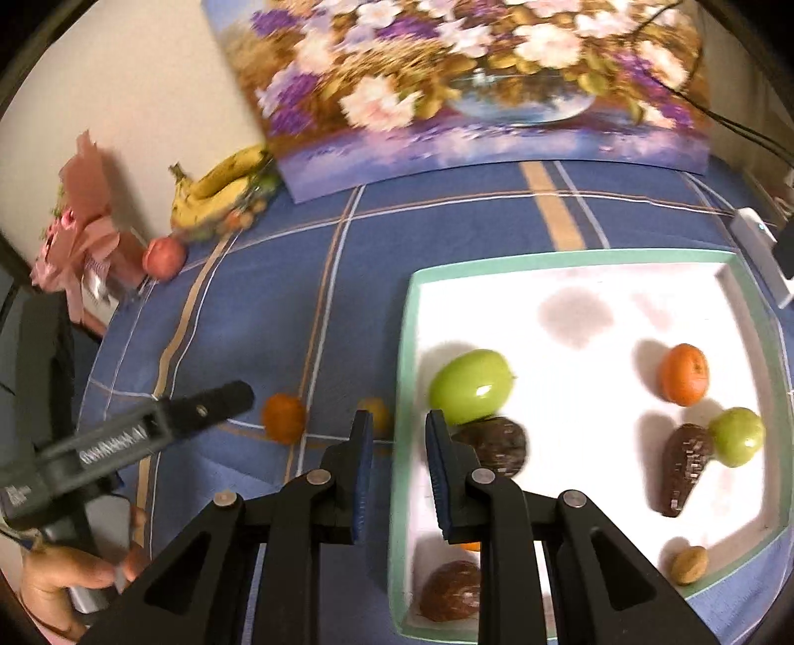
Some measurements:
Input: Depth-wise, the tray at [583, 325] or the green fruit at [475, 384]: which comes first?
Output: the green fruit
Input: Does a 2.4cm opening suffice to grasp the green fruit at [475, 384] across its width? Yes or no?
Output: no
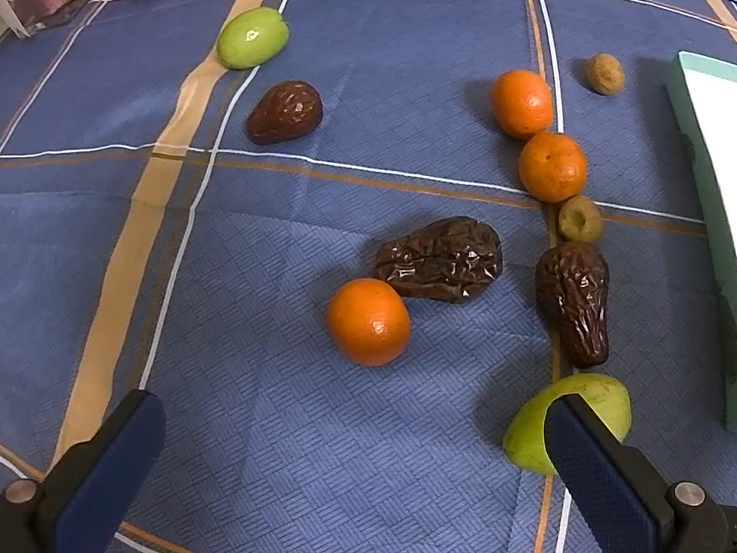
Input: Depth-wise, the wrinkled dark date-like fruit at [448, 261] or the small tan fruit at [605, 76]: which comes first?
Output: the wrinkled dark date-like fruit
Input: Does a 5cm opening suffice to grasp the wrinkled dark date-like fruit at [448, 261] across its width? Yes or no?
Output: yes
